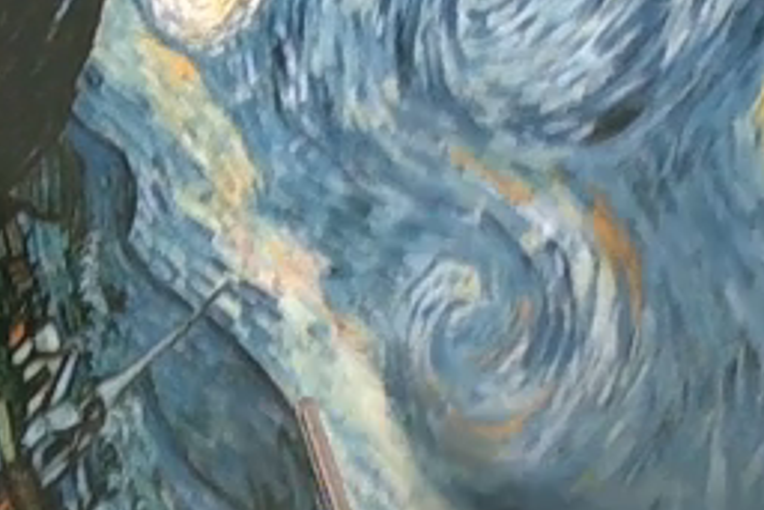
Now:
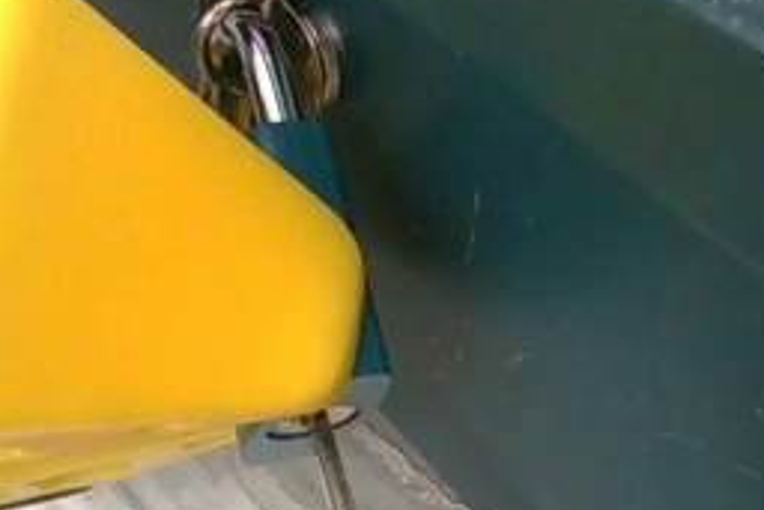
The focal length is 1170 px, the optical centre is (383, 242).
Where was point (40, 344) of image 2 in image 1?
out of view
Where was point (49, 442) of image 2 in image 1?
out of view
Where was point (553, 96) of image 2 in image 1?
out of view
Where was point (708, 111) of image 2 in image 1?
out of view
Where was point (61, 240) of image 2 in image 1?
out of view
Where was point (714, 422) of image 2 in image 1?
out of view
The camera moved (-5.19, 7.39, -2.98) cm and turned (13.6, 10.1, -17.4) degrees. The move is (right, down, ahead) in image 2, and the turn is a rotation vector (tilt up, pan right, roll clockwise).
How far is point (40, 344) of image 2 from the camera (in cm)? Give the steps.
Same point in image 1: out of view, so can't triangulate
Estimated depth ≈ 7.4 cm
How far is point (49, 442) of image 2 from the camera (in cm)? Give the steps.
Same point in image 1: out of view, so can't triangulate
Estimated depth ≈ 7.9 cm
